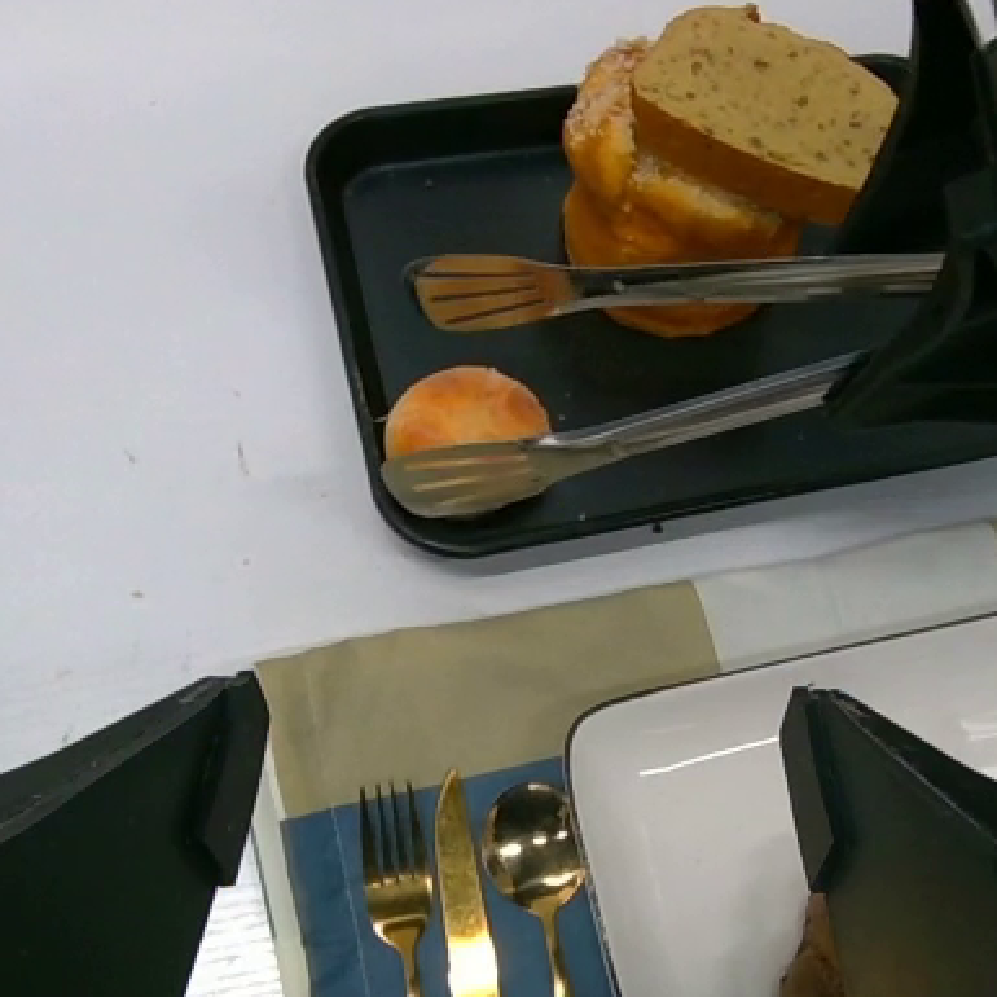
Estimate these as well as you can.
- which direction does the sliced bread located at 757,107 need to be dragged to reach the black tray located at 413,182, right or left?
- Left.
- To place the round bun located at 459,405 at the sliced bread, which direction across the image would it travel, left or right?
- Right.
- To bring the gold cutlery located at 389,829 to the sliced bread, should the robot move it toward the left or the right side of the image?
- Right.
